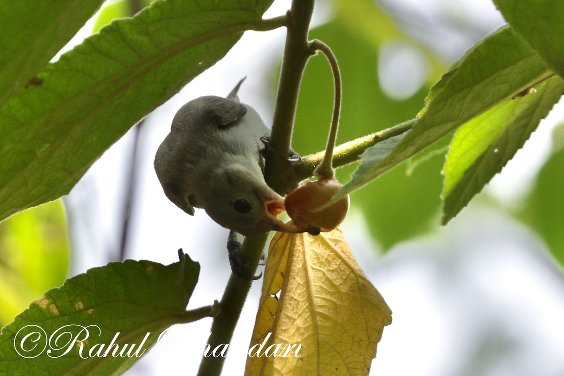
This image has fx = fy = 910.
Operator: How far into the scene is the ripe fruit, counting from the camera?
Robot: ~15.4 centimeters
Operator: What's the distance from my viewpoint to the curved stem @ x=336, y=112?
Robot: ~14.9 centimeters
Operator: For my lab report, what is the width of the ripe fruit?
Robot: ~1.1 centimeters
